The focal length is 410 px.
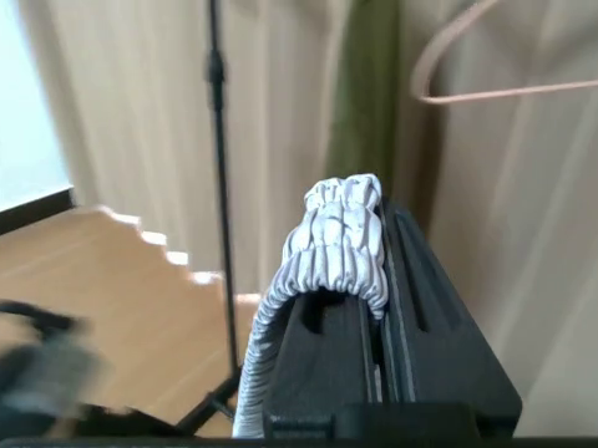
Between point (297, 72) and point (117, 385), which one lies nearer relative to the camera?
point (297, 72)

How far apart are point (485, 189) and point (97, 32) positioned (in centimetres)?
96.3

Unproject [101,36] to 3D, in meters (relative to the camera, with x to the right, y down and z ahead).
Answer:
(-0.478, -0.456, 1.014)

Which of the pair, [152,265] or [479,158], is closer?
[479,158]

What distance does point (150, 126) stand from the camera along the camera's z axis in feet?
3.413

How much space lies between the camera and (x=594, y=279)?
2.119 feet

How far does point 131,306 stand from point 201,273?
0.763 feet

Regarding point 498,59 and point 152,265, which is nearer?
point 498,59

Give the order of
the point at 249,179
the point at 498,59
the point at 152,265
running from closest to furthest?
1. the point at 498,59
2. the point at 249,179
3. the point at 152,265

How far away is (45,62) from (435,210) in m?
1.096

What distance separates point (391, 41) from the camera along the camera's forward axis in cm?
61.0

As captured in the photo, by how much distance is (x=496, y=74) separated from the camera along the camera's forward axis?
23.05 inches

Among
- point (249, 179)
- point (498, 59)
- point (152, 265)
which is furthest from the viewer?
point (152, 265)

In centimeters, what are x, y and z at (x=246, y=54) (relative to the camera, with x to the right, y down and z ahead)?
(-10.6, -34.5, 82.8)

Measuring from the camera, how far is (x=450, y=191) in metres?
0.722

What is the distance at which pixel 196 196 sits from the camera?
3.858 ft

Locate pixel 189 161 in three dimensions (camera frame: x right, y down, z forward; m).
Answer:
(-0.288, -0.168, 1.104)

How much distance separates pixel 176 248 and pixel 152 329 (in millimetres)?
250

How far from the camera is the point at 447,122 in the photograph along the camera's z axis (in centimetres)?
66.4

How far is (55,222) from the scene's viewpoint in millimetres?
1699

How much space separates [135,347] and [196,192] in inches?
18.61

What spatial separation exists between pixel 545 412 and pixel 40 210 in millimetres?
1896

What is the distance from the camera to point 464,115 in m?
0.643
